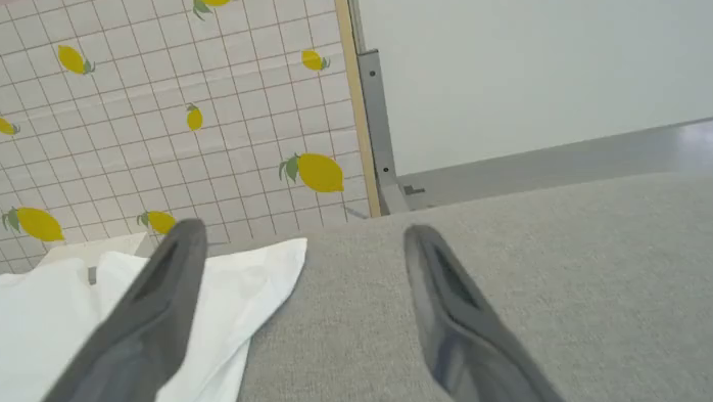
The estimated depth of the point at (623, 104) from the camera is 1.127 m.
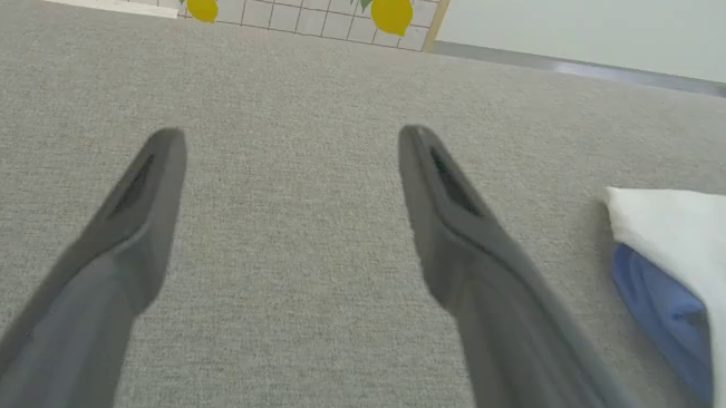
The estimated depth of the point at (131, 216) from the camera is 0.082 m.
